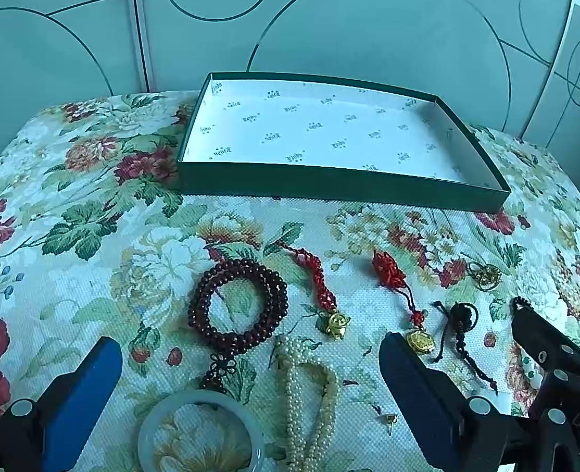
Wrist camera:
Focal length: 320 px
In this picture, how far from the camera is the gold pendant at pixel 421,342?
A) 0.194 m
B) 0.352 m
A

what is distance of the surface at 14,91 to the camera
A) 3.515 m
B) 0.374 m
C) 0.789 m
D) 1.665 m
B

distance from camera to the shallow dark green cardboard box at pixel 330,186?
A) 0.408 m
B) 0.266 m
B

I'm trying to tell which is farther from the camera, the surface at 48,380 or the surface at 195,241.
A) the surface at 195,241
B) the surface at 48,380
A

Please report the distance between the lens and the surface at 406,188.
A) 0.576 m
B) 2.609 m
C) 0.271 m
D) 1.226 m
C

